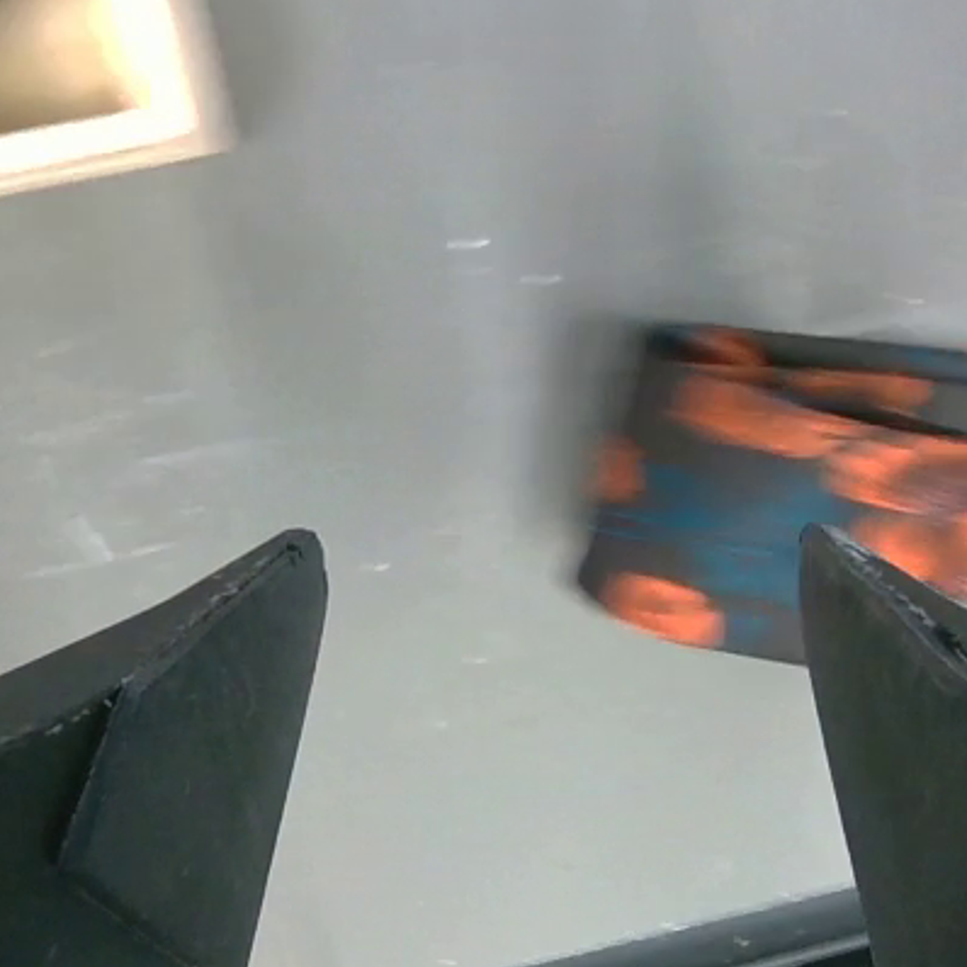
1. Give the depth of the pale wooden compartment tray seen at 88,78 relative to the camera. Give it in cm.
The camera is 22.2 centimeters from the pale wooden compartment tray seen at 88,78.
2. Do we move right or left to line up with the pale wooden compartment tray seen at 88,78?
Left, no doubt.
